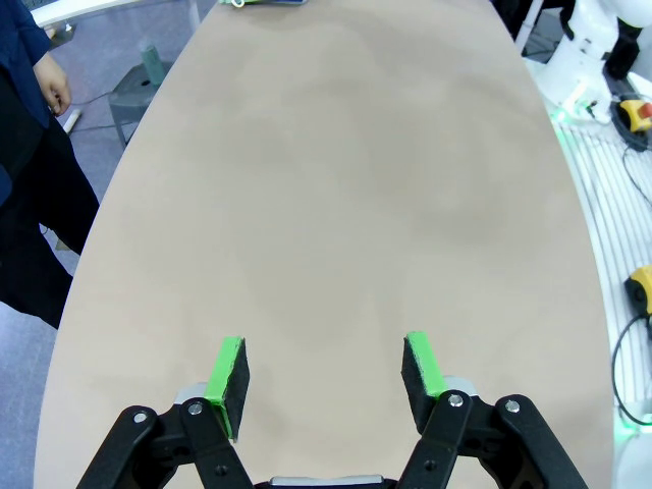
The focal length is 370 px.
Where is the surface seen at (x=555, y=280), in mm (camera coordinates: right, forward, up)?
(255, 354, -33)

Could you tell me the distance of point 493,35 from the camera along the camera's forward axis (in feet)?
1.916

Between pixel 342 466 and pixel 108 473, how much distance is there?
252 millimetres

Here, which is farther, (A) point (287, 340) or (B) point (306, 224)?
(B) point (306, 224)

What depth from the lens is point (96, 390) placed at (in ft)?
0.951

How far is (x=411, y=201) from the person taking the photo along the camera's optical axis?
15.45 inches

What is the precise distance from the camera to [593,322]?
1.086 feet

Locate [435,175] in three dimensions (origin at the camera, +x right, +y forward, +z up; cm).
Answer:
(12.8, 41.1, 8.7)

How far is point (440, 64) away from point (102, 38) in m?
2.782

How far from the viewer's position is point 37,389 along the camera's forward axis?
1059 mm

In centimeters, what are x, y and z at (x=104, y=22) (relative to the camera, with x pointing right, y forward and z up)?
(-181.1, 223.2, 187.5)

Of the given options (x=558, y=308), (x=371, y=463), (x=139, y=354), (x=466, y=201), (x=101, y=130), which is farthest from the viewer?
(x=101, y=130)

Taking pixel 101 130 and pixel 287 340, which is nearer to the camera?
pixel 287 340

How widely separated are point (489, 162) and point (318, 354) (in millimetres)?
312

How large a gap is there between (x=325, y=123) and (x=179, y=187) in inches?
7.59

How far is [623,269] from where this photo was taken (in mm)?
521

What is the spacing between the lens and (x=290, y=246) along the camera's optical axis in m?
0.364

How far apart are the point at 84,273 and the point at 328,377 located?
0.924ft

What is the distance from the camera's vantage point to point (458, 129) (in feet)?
1.468

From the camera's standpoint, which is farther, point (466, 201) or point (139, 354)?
point (466, 201)

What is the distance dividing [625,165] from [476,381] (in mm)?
732

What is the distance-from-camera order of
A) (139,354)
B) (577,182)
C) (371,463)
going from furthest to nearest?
1. (577,182)
2. (139,354)
3. (371,463)

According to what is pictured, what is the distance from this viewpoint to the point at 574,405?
291 mm
